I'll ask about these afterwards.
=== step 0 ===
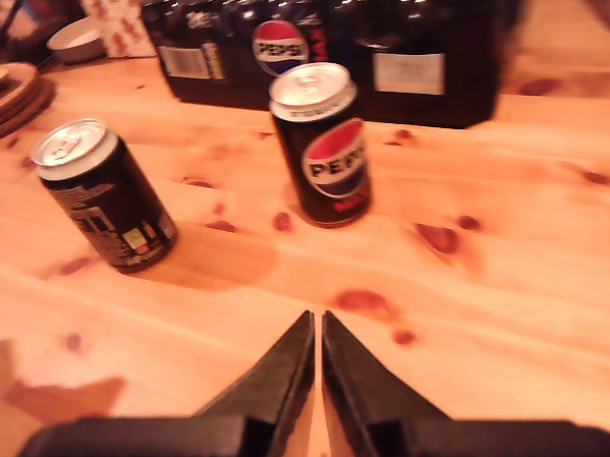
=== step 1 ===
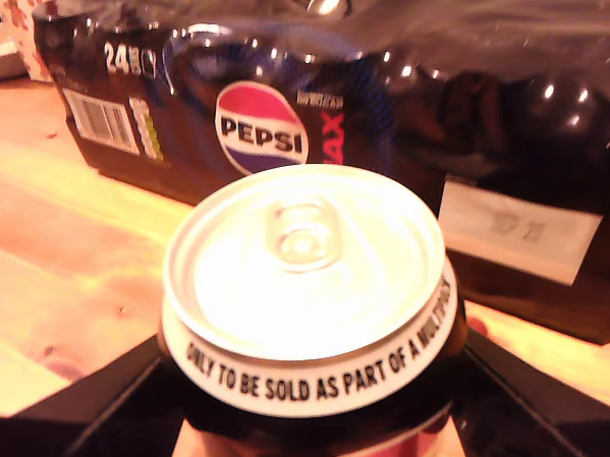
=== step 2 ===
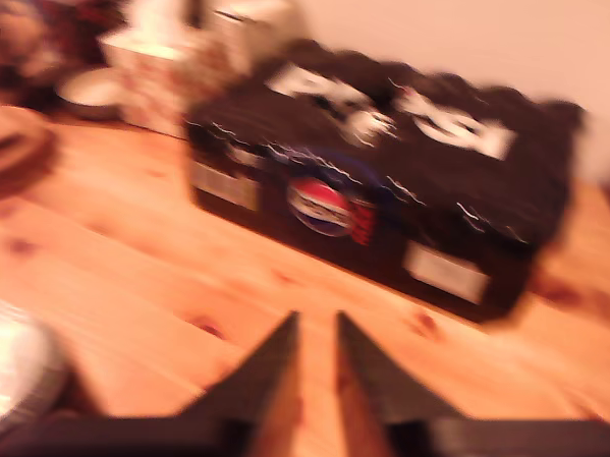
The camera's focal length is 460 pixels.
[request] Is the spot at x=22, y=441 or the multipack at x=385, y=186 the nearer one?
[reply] spot at x=22, y=441
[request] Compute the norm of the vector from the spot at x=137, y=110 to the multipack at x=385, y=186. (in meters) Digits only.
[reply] 0.424
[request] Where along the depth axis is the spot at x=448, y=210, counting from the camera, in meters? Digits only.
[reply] 0.378
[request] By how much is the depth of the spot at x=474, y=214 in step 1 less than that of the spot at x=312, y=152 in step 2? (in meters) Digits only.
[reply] 0.234
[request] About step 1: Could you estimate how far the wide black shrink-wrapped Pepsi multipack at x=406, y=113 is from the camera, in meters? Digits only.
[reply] 0.194
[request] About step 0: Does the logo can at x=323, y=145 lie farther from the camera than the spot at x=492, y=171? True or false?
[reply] False.
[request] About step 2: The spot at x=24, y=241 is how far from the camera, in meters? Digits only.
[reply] 0.518
